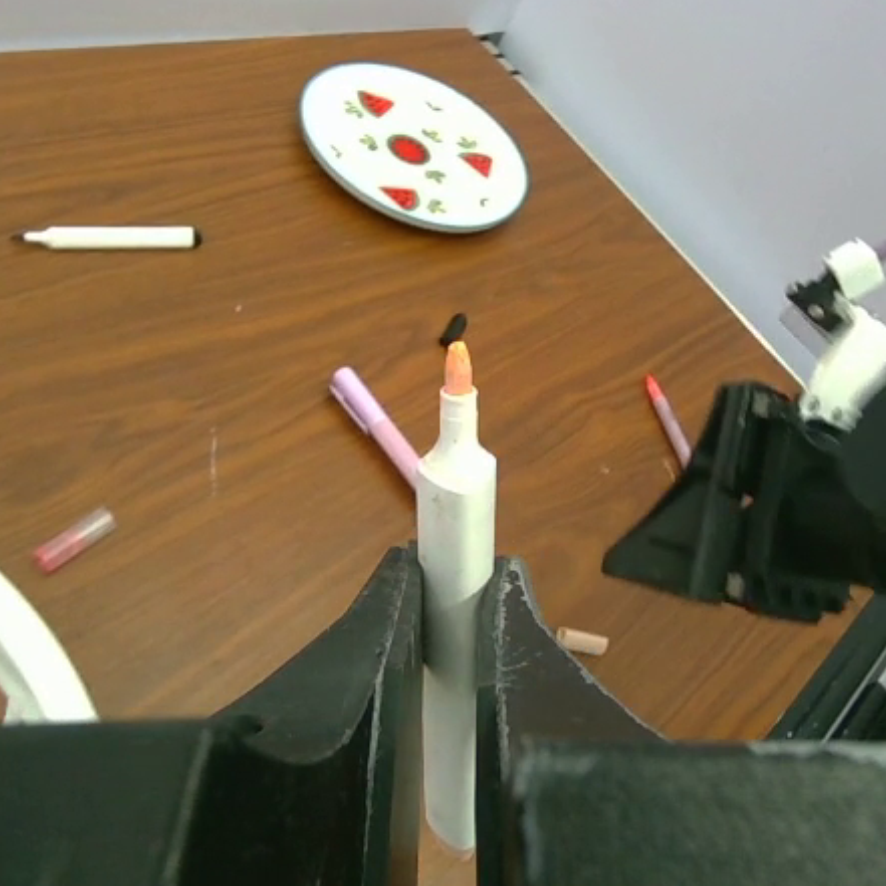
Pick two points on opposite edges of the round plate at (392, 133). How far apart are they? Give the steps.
Actual size ≈ 20.4 cm
Edge pixels: (303, 93), (520, 202)
Size in pixels = √((520 - 303)² + (202 - 93)²) = 243 px
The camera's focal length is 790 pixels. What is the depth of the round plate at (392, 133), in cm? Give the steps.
Depth = focal length · actual size / size in pixels = 790 · 20.4 / 243 = 66.3 cm
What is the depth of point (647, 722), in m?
0.073
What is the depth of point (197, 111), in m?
0.610
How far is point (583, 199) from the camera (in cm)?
76.9
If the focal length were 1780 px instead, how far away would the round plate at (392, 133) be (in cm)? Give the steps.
Depth = focal length · actual size / size in pixels = 1780 · 20.4 / 243 = 149.4 cm
